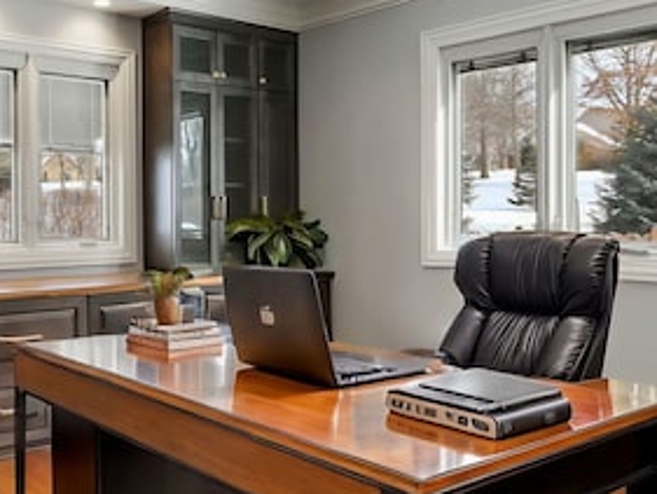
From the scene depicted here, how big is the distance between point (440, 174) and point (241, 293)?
9.60ft

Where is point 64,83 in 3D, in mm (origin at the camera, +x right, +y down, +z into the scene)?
(-1559, -969, 4614)

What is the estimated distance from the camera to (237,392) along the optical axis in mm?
1839

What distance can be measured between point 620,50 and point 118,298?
2.75m

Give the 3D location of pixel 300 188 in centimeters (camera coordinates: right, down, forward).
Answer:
(-20, -39, 551)

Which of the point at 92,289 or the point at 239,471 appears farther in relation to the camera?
the point at 92,289

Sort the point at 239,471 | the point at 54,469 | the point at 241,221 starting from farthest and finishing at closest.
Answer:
the point at 241,221 > the point at 54,469 > the point at 239,471

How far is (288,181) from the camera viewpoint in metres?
5.45

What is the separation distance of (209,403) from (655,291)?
285 cm

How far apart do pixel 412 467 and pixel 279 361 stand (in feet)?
2.23

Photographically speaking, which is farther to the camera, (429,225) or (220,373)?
(429,225)

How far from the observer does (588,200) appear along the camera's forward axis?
4282 millimetres

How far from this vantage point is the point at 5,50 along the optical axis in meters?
4.30

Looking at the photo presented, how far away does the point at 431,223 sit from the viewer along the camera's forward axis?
4763 mm

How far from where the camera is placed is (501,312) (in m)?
2.88

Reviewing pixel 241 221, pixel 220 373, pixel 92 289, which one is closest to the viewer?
pixel 220 373

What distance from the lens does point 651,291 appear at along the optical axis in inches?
159

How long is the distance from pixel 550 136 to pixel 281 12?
6.42 ft

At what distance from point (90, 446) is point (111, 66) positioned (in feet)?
10.2

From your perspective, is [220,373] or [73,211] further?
[73,211]

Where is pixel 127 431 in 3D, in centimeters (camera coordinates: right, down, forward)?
(-49, 45, 195)

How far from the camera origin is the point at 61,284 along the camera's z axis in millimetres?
4156

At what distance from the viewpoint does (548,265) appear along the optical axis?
2.75 metres
